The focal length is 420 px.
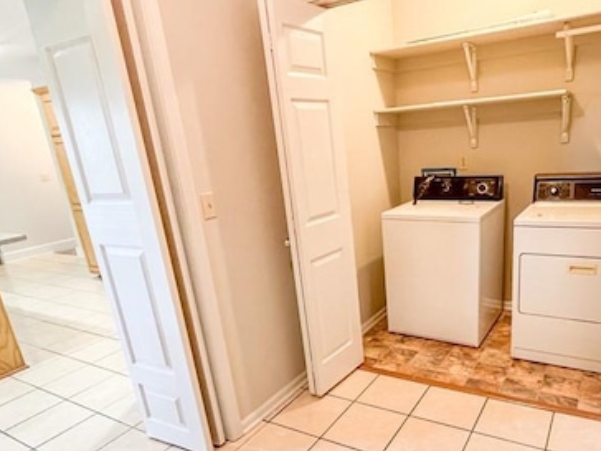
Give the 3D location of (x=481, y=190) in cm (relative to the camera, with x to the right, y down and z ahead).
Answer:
(124, -23, 276)

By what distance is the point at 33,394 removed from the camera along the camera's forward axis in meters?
2.83

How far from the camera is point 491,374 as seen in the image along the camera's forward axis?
85.8 inches

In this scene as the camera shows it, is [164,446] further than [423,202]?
No

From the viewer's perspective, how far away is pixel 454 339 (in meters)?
2.56

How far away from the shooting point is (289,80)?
200 cm

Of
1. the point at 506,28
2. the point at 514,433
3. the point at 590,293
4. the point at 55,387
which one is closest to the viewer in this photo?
the point at 514,433

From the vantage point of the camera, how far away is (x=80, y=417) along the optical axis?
2.47m

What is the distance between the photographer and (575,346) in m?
2.08

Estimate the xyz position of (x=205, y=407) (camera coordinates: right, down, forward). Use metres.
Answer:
(-0.42, 0.84, 1.95)

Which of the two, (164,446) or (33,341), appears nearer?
(164,446)

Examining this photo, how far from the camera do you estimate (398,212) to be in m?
2.67

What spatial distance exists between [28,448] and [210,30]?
7.15 feet

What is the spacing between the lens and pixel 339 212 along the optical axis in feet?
7.48

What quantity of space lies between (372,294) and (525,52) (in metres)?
1.89

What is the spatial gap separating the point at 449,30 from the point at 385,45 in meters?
0.45

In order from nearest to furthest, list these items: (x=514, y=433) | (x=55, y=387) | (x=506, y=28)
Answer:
(x=514, y=433), (x=506, y=28), (x=55, y=387)

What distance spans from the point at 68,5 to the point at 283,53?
77cm

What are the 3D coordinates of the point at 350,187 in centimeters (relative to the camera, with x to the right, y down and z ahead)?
(36, -24, 282)

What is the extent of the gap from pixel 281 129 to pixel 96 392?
2.01 m

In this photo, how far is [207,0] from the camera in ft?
6.17

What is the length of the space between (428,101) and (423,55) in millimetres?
306

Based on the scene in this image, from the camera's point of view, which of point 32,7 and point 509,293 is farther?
point 509,293
